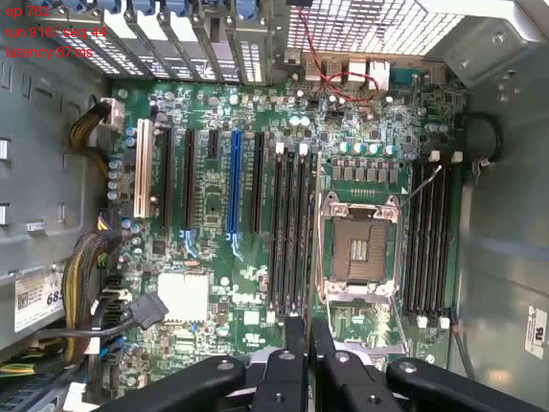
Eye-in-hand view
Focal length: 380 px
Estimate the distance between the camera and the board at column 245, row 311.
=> 0.341 metres
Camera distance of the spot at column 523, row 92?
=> 0.264 metres
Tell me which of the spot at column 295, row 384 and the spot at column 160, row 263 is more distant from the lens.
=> the spot at column 160, row 263
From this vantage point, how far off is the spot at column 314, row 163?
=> 0.339 metres
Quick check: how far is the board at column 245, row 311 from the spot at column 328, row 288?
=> 0.078 metres
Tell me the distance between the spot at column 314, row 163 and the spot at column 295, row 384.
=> 0.262 metres
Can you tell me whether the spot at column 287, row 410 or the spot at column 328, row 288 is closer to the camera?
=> the spot at column 287, row 410
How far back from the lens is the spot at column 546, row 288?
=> 0.236 metres
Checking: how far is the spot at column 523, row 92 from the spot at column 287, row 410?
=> 0.280 metres
